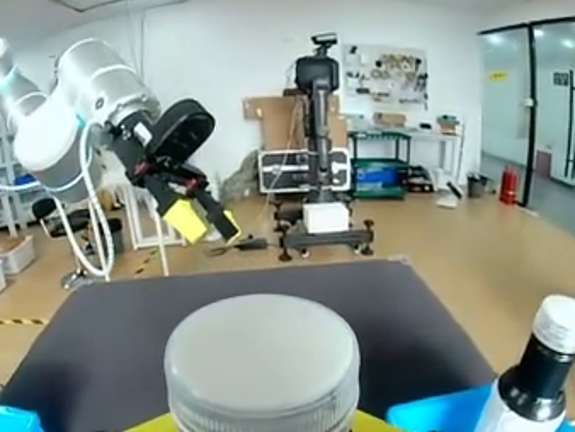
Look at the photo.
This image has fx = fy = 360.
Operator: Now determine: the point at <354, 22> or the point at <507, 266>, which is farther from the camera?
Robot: the point at <354, 22>
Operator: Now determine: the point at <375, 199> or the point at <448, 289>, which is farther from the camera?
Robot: the point at <375, 199>
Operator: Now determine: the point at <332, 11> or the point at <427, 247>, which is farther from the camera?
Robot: the point at <332, 11>
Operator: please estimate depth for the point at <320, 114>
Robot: 2.40 m
